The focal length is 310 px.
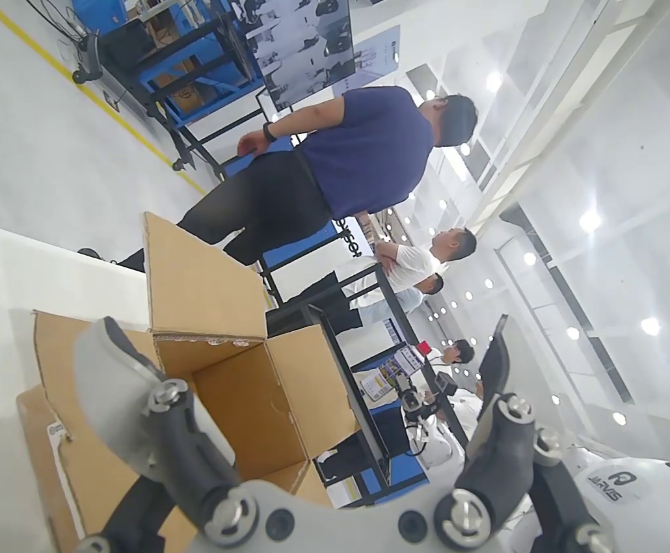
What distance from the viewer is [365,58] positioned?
134.37 inches

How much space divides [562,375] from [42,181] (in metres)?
7.51

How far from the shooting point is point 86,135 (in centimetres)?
165.4

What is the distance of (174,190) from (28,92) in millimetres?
1097

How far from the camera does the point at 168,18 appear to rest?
8.102 feet

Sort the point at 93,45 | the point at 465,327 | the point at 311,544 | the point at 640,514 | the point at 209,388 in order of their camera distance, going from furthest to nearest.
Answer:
the point at 465,327 > the point at 93,45 > the point at 209,388 > the point at 640,514 > the point at 311,544

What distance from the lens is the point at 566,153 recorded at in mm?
4708

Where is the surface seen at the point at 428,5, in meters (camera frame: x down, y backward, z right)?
(-2.688, -3.137, 0.929)

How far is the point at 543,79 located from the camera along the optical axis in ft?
13.80

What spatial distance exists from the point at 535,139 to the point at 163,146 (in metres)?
4.88

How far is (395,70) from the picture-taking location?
3771mm

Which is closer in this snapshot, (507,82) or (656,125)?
(656,125)

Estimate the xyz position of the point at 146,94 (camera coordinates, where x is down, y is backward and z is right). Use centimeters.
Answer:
(-132.9, -236.4, -137.6)

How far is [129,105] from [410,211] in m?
5.16

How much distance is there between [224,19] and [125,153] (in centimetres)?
114.9

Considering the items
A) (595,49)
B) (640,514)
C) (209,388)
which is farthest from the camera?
(595,49)

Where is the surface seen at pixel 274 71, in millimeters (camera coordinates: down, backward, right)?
(-1546, -2465, -459)

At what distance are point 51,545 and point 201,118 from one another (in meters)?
3.40

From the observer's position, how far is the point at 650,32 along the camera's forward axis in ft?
10.85

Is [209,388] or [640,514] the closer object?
[640,514]

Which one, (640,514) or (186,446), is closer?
(186,446)

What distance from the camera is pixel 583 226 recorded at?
4.72 meters

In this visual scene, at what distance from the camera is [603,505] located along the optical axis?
34.2cm
